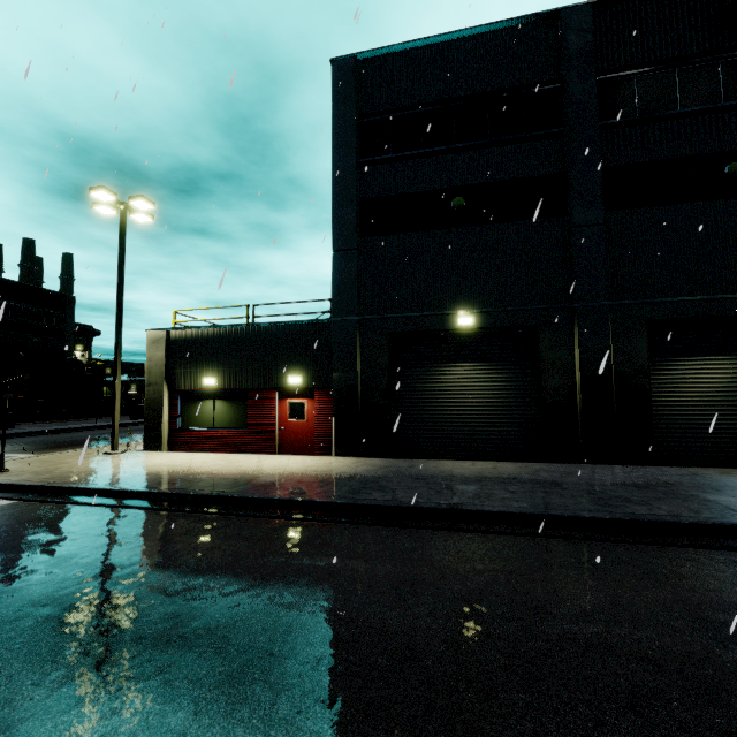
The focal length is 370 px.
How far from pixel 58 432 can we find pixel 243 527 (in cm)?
2664

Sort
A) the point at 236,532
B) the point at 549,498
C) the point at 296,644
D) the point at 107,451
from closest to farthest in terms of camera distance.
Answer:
the point at 296,644 < the point at 236,532 < the point at 549,498 < the point at 107,451

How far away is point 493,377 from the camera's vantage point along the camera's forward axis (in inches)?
492

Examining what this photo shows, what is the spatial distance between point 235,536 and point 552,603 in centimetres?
495

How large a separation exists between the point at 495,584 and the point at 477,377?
28.0 feet

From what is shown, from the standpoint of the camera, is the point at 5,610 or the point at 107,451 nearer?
the point at 5,610

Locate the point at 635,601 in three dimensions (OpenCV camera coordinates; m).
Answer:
(3.10, 2.71, 4.29)

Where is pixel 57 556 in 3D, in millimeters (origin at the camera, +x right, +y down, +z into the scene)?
(-4791, 2896, 5668)

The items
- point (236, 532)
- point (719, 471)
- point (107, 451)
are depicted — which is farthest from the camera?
point (107, 451)

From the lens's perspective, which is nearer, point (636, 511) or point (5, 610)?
point (5, 610)

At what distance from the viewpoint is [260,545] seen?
6023 millimetres

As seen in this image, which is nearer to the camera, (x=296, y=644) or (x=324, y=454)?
(x=296, y=644)

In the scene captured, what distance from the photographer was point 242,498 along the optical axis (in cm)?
790

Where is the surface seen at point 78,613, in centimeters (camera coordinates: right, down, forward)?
(-328, 277, 418)

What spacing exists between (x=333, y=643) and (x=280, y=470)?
24.4 ft

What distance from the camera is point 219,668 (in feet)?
10.8

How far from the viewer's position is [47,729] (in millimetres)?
2715

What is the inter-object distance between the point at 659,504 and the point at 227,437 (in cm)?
1312

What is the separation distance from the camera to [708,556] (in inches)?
214

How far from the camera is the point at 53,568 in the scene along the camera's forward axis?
529 cm

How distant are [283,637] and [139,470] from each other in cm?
935

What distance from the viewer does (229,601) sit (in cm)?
438

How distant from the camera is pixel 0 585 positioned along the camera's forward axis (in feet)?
15.8
